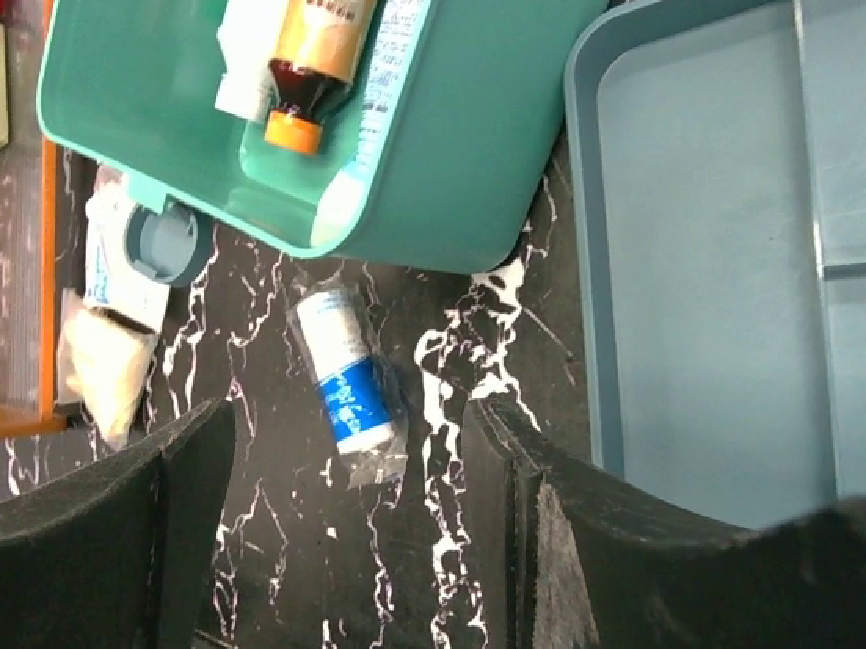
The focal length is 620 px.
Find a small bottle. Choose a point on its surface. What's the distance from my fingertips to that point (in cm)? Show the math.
Where the fingertips would meet: at (347, 409), depth ≈ 14.9 cm
Small bottle: at (333, 0), depth ≈ 29.6 cm
Forward = object depth − fingertip depth = 29.6 − 14.9 = 14.7 cm
Right of the fingertips ≈ -1.5 cm
Down from the fingertips ≈ -18.0 cm
Straight-line distance = √(forward² + right² + down²) = √(14.7² + (-1.5)² + (-18.0)²) = 23.3 cm
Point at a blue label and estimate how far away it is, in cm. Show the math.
Position in the image: (353, 400)
Opposite edges: (344, 369), (363, 431)
Size in the image = √((363 − 344)² + (431 − 369)²) = 65 px
Real size ≈ 3.2 cm
Depth = focal length × real size ÷ size in the image = 620 × 3.2 ÷ 65 = 30.5 cm
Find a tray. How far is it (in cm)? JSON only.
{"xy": [722, 91], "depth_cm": 23.5}
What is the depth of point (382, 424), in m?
0.310
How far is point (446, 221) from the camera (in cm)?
22.4
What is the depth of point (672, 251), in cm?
24.6
